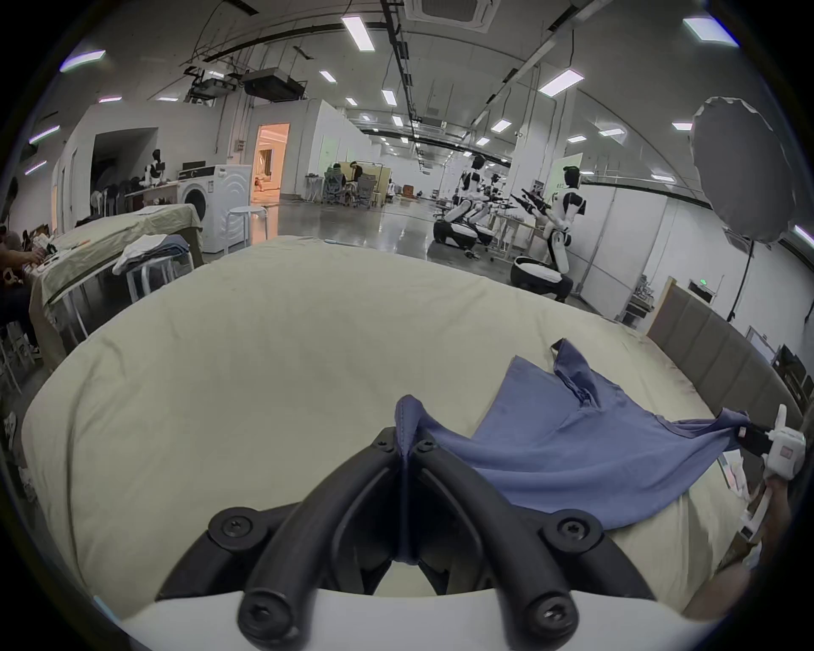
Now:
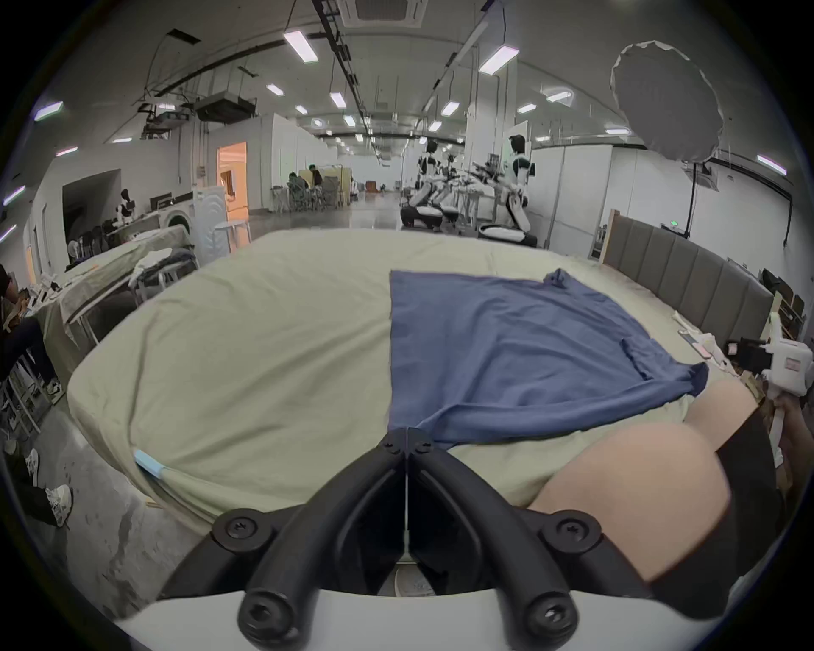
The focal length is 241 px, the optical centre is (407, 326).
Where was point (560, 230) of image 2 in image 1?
[596, 276]
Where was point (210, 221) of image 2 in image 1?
[228, 202]
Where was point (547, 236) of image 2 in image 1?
[581, 279]
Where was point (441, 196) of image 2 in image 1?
[477, 216]
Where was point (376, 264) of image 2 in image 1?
[391, 338]
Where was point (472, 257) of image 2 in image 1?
[522, 331]
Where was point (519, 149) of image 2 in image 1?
[572, 183]
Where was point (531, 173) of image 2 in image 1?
[580, 211]
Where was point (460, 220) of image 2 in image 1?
[493, 244]
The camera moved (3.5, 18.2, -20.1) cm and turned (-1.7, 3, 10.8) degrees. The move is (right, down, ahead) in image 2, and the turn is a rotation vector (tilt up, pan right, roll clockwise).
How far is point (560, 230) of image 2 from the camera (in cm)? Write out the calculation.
In image 1: (596, 276)
Lens distortion: too large to triangulate
Estimated depth: about 297.9 cm
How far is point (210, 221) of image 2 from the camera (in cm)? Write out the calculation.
In image 1: (228, 202)
Lens distortion: too large to triangulate
Estimated depth: about 177.3 cm
